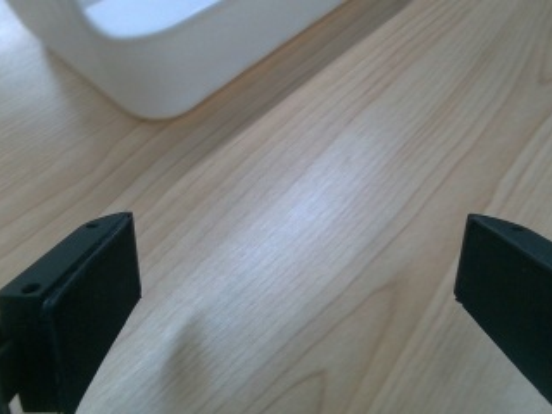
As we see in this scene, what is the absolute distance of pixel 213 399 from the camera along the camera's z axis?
0.116 meters

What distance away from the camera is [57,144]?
170mm

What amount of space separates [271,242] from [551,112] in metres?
0.147

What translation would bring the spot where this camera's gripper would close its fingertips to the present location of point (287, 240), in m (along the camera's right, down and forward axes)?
(-0.002, 0.005, 0.030)

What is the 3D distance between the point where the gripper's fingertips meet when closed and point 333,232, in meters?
0.036

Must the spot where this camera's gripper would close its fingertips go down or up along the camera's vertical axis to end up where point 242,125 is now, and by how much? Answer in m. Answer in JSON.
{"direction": "up", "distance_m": 0.046}

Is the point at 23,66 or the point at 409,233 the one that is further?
the point at 23,66

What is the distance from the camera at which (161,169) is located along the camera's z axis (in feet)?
0.532

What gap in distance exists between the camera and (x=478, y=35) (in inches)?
8.25

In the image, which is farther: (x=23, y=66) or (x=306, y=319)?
(x=23, y=66)

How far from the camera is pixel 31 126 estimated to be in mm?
176

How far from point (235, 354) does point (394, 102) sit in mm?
135

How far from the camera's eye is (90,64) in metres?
0.158

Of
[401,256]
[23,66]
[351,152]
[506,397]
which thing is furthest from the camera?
[23,66]

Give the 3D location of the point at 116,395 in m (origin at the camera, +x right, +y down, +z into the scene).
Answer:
(-0.051, 0.060, 0.116)

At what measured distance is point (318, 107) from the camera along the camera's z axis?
0.181 metres

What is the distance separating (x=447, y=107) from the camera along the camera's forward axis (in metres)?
0.180

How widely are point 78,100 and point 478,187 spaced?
0.626 ft

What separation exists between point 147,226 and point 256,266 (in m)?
0.047

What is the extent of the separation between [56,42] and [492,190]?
0.687 feet

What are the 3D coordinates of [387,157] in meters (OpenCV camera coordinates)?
(0.048, -0.021, 0.165)

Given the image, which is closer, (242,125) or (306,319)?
(306,319)

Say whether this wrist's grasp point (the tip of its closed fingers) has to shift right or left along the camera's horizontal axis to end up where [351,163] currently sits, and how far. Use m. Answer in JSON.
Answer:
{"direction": "right", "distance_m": 0.026}

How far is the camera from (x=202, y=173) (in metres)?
0.161

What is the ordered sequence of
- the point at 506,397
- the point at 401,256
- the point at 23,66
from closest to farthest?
the point at 506,397
the point at 401,256
the point at 23,66

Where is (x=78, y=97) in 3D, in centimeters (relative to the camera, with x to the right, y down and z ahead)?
(-10.0, -5.6, 18.6)
